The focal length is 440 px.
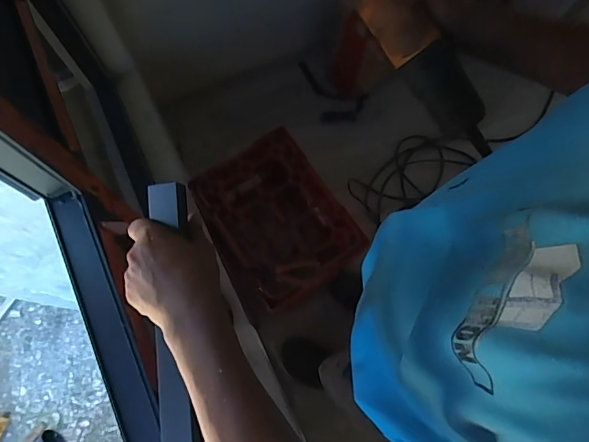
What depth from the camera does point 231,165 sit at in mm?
1161

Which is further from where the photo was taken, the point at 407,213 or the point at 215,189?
the point at 215,189

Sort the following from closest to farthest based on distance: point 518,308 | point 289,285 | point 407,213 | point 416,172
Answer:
point 518,308
point 407,213
point 289,285
point 416,172

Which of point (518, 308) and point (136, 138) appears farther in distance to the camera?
point (136, 138)

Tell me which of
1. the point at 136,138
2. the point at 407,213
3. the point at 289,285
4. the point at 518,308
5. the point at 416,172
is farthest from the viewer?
the point at 416,172

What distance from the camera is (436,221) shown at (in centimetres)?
36.3

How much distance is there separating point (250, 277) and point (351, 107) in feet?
2.811

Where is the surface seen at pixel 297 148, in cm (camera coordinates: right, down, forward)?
(0.6, -18.7, 113.6)

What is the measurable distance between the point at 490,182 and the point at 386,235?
0.144 m

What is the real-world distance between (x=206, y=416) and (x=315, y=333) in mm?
1128

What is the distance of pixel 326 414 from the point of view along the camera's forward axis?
1352mm

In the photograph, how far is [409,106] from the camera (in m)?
1.592

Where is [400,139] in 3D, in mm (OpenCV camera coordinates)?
(399, -309, 1670)

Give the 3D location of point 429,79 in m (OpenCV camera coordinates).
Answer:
(0.152, -0.159, 0.498)

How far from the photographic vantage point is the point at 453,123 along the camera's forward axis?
0.504 meters

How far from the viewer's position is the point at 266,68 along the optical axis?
1630mm

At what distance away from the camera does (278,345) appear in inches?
54.90

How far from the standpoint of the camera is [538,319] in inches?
8.00

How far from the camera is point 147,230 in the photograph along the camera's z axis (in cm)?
40.2

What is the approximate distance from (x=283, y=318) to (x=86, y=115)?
0.875 m

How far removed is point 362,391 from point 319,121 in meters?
1.302

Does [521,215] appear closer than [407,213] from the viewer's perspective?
Yes

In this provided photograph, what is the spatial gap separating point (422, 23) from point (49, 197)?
46.6cm
